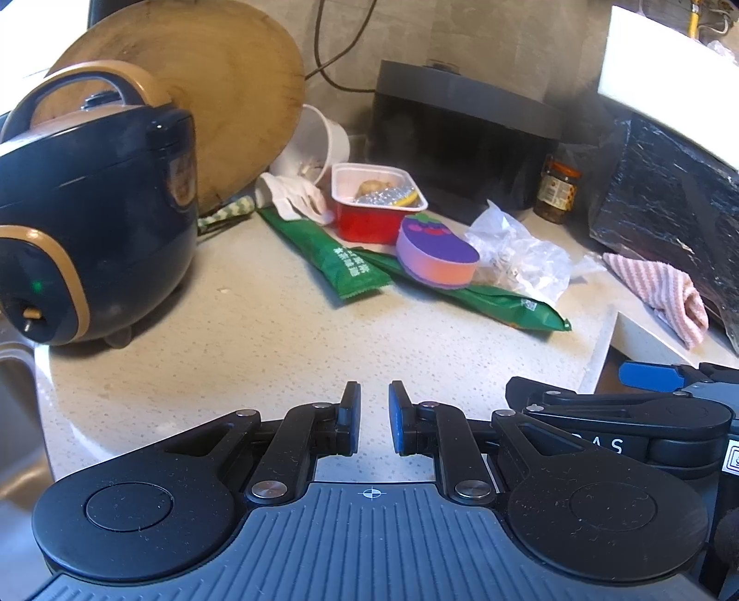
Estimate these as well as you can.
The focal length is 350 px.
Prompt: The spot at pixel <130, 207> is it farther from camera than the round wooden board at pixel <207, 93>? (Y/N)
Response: N

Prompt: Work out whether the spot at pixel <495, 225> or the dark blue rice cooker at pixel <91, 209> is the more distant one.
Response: The spot at pixel <495, 225> is further.

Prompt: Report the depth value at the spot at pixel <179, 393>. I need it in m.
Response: I'd estimate 0.222 m.

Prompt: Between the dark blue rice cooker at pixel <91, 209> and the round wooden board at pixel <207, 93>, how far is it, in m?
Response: Estimated: 0.281 m.

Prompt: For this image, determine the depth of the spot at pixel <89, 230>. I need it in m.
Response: 0.160 m from the camera.

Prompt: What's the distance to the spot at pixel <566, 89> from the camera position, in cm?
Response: Around 61.9 cm.

